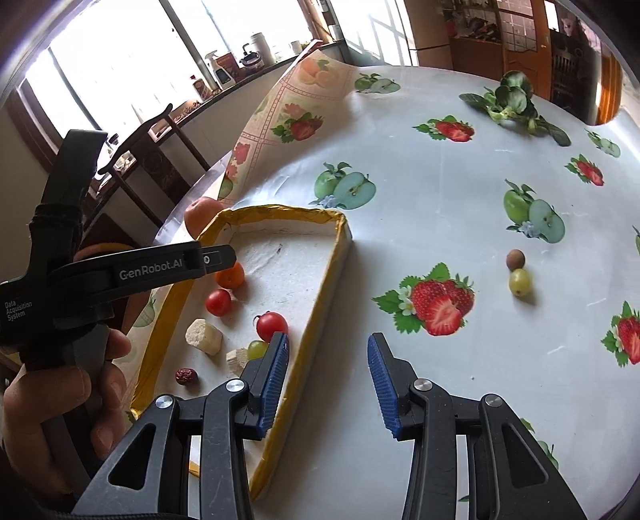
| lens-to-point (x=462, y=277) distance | 21.3 centimeters |
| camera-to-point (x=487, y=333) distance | 17.8 centimeters |
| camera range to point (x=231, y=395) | 7.1 centimeters |
